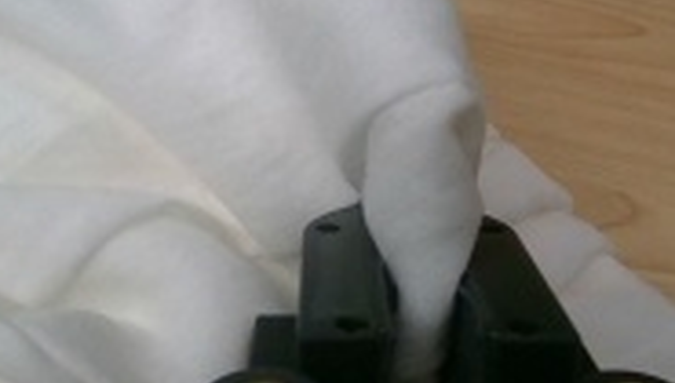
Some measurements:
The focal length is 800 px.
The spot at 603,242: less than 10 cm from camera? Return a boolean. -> false
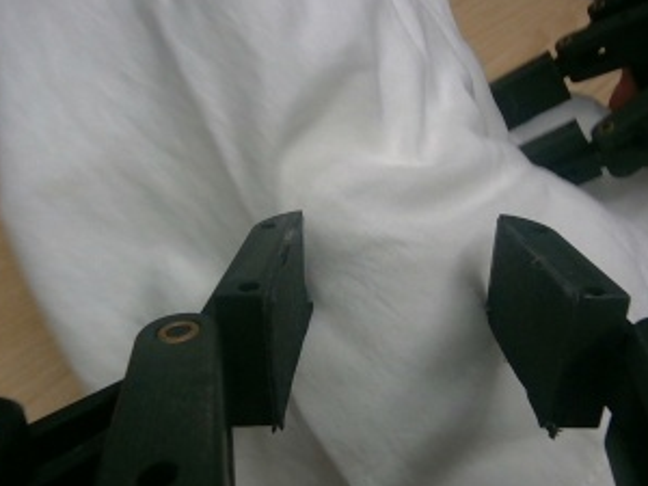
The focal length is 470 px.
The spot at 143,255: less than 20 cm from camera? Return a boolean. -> true
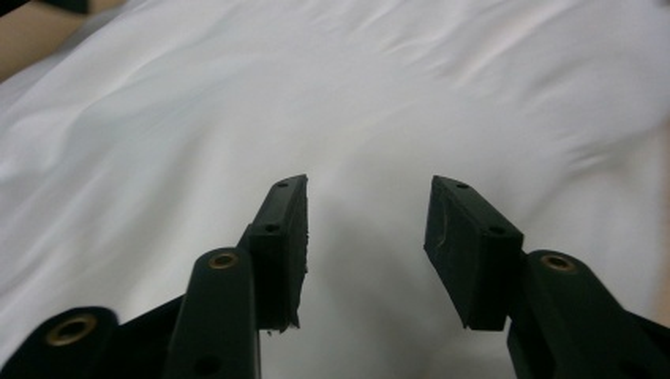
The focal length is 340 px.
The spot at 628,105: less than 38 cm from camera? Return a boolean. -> true
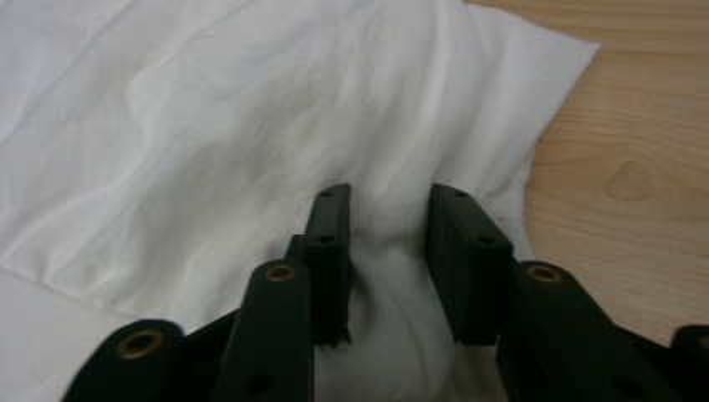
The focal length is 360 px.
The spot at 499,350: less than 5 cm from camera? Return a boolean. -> false
